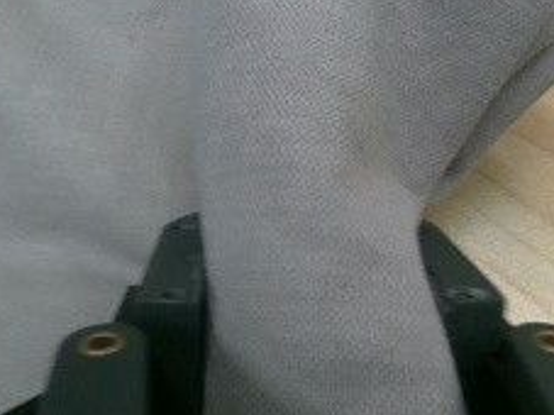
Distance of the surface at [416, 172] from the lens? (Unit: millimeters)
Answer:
About 88 millimeters from the camera.
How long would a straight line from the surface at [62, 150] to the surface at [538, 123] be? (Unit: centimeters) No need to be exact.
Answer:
Roughly 11 centimeters in a straight line.
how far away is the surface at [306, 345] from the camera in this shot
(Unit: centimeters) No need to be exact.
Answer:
Its depth is about 7 centimeters.
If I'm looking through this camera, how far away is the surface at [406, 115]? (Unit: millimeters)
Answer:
About 86 millimeters from the camera.
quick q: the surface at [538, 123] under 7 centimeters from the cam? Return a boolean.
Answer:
False
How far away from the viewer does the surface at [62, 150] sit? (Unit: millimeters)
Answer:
About 114 millimeters.
